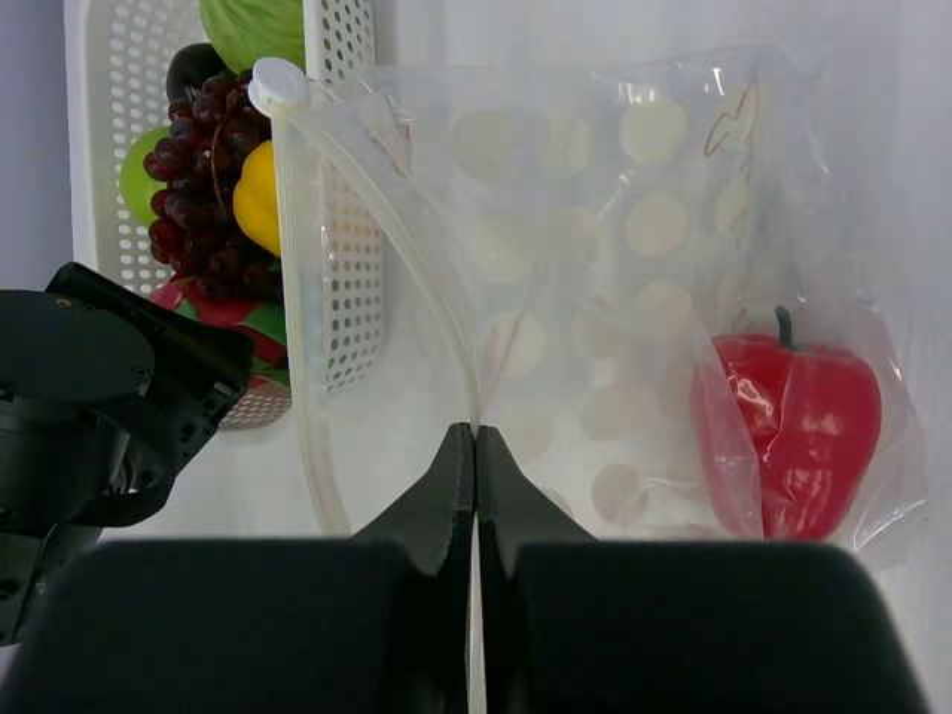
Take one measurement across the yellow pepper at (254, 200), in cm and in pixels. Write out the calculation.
True span ≈ 5.5 cm
Edge pixels: (251, 151), (258, 242)
Span in pixels = √((258 − 251)² + (242 − 151)²) = 91 px
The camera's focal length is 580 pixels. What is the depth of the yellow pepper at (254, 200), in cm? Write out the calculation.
Depth = focal length × true span / span in pixels = 580 × 5.5 / 91 = 35.1 cm
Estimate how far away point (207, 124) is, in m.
0.360
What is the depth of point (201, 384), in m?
0.289
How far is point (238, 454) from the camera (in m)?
0.499
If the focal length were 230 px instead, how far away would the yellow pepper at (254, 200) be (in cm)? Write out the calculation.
Depth = focal length × true span / span in pixels = 230 × 5.5 / 91 = 13.9 cm
